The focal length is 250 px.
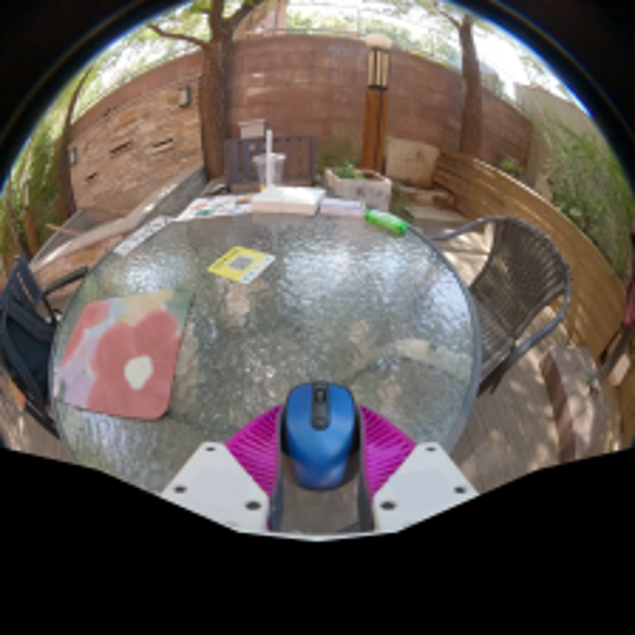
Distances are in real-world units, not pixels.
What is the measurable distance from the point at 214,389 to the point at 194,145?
3.357 m

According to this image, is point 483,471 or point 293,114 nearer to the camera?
point 483,471

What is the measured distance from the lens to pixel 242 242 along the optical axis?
433 millimetres

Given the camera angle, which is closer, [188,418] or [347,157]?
[188,418]

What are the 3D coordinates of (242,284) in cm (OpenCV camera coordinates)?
(-11.0, -4.6, 34.9)

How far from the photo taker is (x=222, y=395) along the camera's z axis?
0.229m

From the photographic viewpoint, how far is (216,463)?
0.083 m

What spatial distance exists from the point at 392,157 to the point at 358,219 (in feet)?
10.480

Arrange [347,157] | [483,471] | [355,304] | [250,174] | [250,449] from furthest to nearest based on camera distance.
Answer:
[347,157] > [250,174] > [483,471] > [355,304] > [250,449]

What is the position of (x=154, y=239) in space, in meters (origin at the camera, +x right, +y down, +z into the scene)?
(-0.378, -0.178, 0.461)

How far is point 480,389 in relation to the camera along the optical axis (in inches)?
21.46

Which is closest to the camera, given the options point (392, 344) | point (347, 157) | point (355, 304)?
point (392, 344)

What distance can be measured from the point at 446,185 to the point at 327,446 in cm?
382.4

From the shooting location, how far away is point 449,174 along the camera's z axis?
268.6 centimetres

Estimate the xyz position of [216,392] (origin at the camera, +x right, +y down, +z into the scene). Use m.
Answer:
(-0.103, 0.078, 0.231)

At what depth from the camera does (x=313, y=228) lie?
47.7cm

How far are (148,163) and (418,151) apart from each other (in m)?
3.758

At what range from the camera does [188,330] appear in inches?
11.21

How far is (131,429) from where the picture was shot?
0.608 ft

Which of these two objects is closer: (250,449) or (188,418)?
(250,449)

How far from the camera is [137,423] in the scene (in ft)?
0.629

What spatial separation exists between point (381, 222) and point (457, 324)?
0.287 metres

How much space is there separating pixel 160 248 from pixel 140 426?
0.384 m
